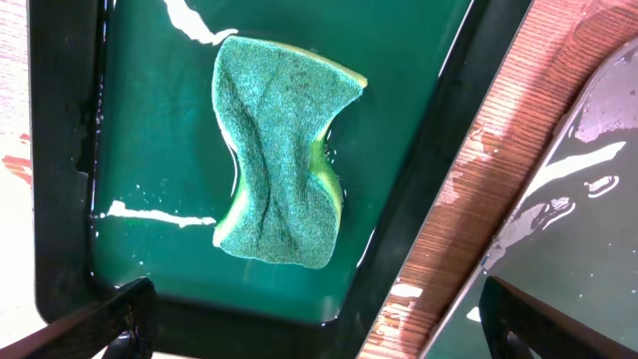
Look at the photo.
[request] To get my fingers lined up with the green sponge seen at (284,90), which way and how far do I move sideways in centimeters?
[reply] 1.5 centimetres left
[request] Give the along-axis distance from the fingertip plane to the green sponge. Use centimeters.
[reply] ~7.9 centimetres
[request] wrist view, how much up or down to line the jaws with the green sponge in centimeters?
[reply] 4.4 centimetres up
